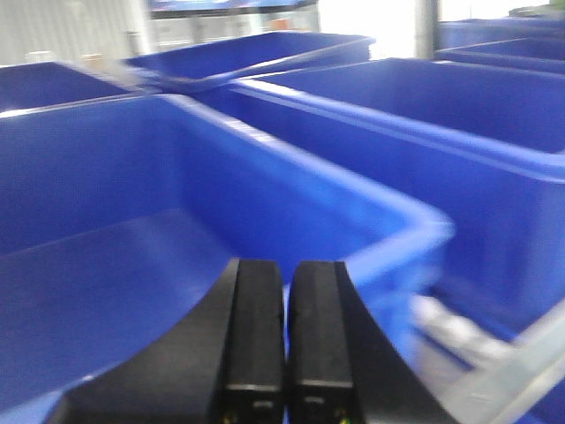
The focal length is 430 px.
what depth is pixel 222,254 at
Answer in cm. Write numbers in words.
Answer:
Forty-nine centimetres.
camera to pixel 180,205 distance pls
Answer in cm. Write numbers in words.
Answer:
Fifty-eight centimetres.
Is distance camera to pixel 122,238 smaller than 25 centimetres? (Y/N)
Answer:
N.
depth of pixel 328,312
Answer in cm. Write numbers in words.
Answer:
Nine centimetres.
